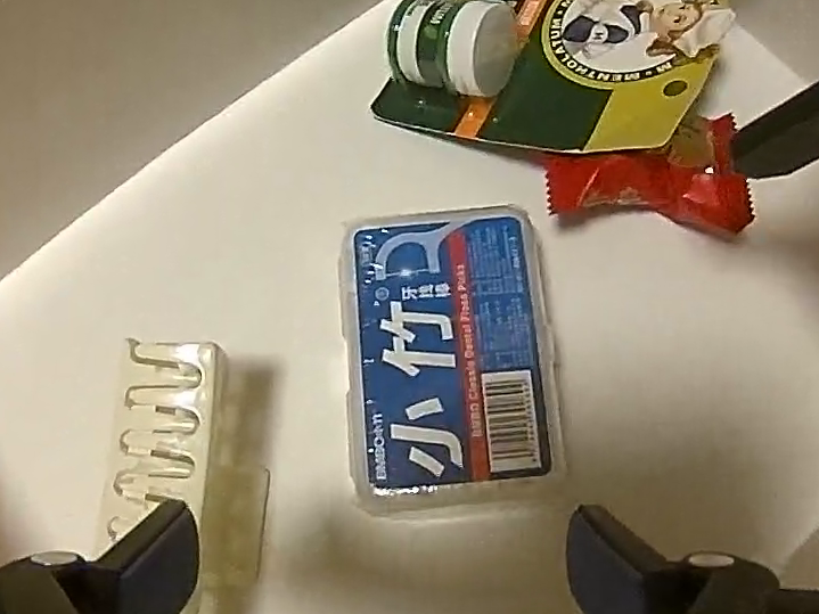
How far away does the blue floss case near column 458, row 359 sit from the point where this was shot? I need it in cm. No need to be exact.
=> 23 centimetres
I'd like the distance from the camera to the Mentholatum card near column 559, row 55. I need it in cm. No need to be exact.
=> 27 centimetres
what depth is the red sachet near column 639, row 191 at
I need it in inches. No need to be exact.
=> 10 inches
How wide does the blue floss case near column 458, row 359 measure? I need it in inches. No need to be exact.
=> 2 inches
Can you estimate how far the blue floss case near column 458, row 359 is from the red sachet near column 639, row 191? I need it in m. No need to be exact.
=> 0.08 metres
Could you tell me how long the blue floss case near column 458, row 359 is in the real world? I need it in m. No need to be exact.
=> 0.08 metres
